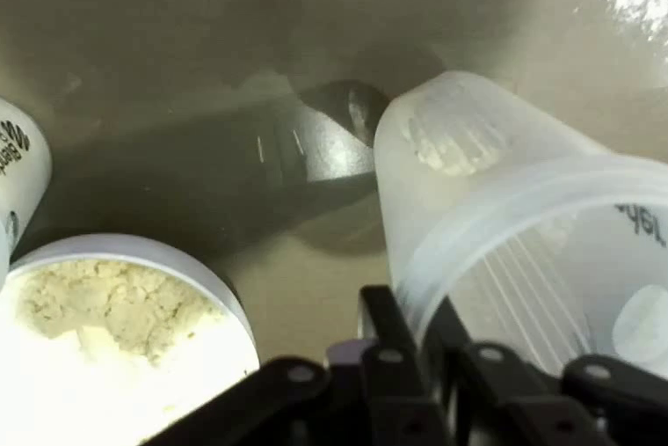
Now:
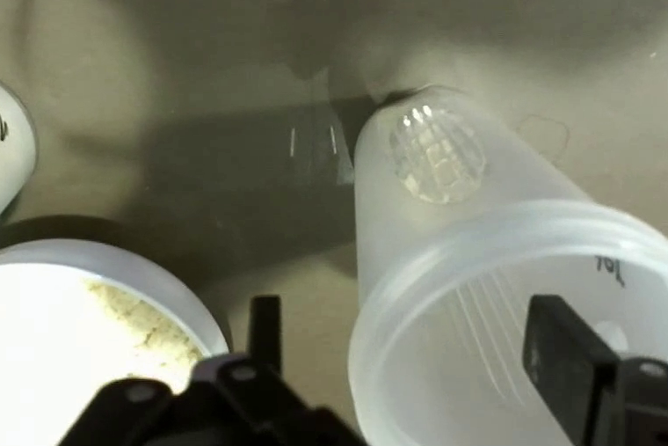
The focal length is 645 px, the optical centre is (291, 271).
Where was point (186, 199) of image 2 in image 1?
[190, 188]
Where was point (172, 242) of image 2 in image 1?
[181, 230]
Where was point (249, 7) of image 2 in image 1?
[228, 9]
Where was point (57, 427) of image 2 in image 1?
[100, 410]
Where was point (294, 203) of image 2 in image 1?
[287, 179]
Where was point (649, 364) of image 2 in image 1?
on the gripper
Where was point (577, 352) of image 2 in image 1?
on the gripper
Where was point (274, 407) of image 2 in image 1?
on the gripper
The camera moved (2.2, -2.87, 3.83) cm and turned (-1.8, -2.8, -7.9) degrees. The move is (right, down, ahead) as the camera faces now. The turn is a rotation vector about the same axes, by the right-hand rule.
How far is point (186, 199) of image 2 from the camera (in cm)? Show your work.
In image 1: (190, 188)
Lens distortion: small
Without the rotation = (190, 188) rotated by (1.8, 2.8, 7.9) degrees = (235, 157)
Shift in x = 235 - 186 = 49 px
Pixels from centre = 235 - 291 = -56 px
Depth = (focal length * move right - pixels from centre * move ahead) / shift = (645 * 2.2 - (-56) * 3.83) / 49 = (1419 - (-214.48)) / 49 = 1633.48 / 49 = 33.3 cm
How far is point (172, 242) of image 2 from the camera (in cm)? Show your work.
In image 1: (181, 230)
Lens distortion: small
Without the rotation = (181, 230) rotated by (1.8, 2.8, 7.9) degrees = (221, 197)
Shift in x = 221 - 172 = 49 px
Pixels from centre = 221 - 291 = -70 px
Depth = (focal length * move right - pixels from centre * move ahead) / shift = (645 * 2.2 - (-70) * 3.83) / 49 = (1419 - (-268.1)) / 49 = 1687.1 / 49 = 34.4 cm
